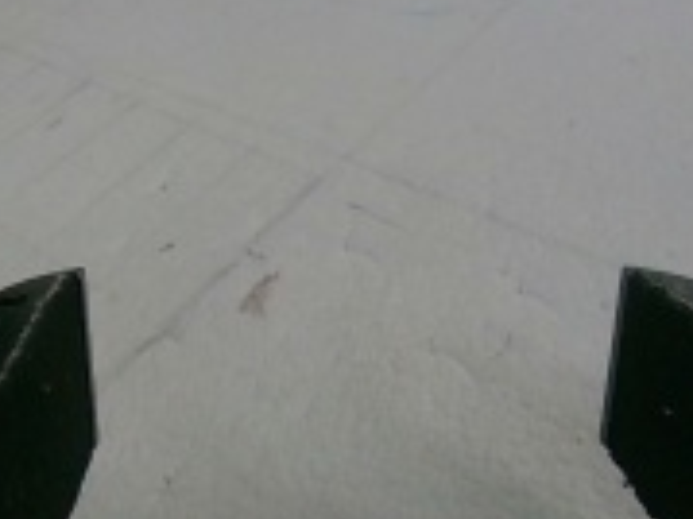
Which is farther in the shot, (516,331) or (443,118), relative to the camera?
(443,118)

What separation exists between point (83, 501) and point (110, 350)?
0.105 feet

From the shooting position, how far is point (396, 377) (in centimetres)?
14.8

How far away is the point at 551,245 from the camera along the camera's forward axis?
166 millimetres

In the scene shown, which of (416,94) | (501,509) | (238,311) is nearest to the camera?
(501,509)

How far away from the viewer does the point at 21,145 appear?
199mm

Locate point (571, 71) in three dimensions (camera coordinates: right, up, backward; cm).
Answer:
(5.1, 4.3, -20.0)

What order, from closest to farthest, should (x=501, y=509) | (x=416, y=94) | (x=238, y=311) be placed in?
(x=501, y=509)
(x=238, y=311)
(x=416, y=94)

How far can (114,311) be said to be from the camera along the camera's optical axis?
16.4 centimetres

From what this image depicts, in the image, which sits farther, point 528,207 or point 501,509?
point 528,207

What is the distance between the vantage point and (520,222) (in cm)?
17.1

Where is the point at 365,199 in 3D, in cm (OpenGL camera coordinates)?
(0.4, 1.2, -17.9)

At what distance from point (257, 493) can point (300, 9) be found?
0.457 ft

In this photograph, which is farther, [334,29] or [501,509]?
[334,29]

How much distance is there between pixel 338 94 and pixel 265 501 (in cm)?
10.4

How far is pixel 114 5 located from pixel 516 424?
0.170 meters

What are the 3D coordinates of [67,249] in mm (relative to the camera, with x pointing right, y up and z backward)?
(-60, 2, -176)

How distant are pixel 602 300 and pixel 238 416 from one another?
0.068m

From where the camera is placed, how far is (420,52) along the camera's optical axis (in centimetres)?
20.9

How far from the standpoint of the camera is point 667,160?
17.9 cm

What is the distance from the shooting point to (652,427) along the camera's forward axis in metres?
0.095

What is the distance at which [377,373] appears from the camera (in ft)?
0.491

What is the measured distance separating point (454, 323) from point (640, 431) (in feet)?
0.197
